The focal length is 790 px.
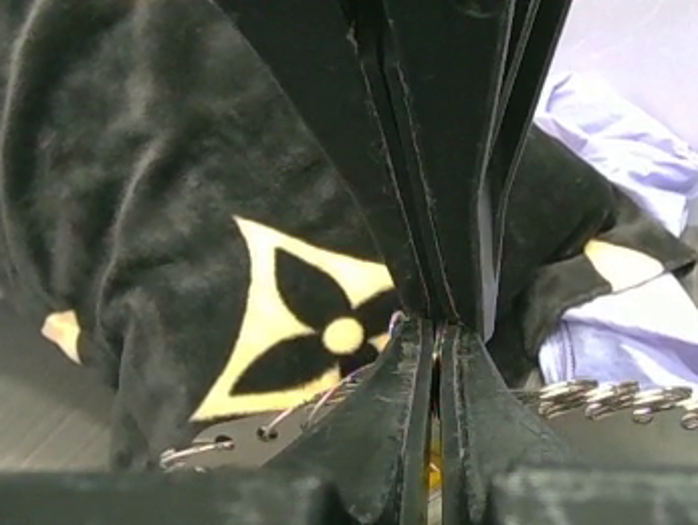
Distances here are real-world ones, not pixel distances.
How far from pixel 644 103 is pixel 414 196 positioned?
1.902 feet

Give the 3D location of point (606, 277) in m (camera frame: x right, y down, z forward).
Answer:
(0.169, 0.010, 0.505)

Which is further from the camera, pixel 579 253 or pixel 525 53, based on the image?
pixel 579 253

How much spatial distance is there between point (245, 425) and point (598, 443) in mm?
73

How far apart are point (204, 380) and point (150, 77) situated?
0.561ft

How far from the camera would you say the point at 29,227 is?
488 millimetres

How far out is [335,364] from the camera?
0.419m

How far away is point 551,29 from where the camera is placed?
14.8 centimetres

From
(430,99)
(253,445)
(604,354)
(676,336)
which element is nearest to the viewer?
(430,99)

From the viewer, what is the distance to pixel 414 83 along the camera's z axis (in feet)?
0.362

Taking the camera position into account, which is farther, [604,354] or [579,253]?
[579,253]

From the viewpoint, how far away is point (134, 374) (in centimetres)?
45.6

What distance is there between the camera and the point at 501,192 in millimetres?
152

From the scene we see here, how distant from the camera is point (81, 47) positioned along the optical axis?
1.528ft

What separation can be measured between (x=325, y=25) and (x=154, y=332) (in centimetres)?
34.8

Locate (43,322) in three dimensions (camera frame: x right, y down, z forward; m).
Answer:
(-0.191, 0.037, 0.524)

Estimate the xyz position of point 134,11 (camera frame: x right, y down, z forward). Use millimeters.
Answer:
(-122, -144, 466)

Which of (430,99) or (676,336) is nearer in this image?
(430,99)

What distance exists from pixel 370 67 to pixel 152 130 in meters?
0.352

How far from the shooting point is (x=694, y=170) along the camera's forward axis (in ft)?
1.943

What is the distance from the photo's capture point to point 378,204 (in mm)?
131

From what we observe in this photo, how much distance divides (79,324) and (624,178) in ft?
1.283

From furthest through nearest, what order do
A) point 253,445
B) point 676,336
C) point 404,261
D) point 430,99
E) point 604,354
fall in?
1. point 604,354
2. point 676,336
3. point 253,445
4. point 404,261
5. point 430,99
